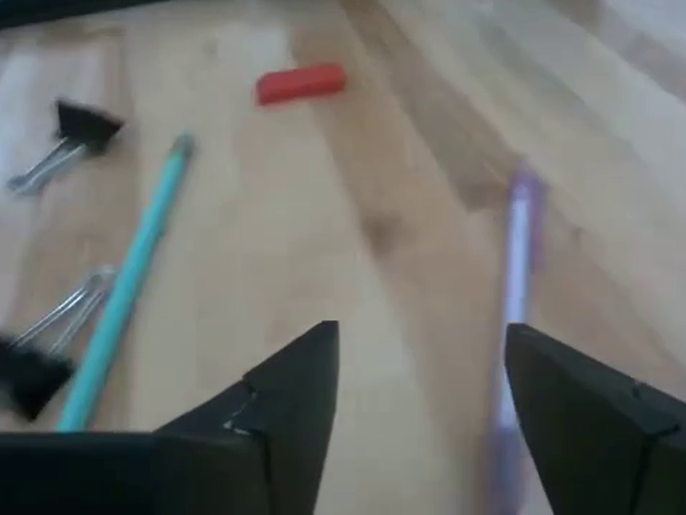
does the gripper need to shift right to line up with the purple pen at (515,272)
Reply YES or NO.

YES

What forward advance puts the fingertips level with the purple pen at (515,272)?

58 millimetres

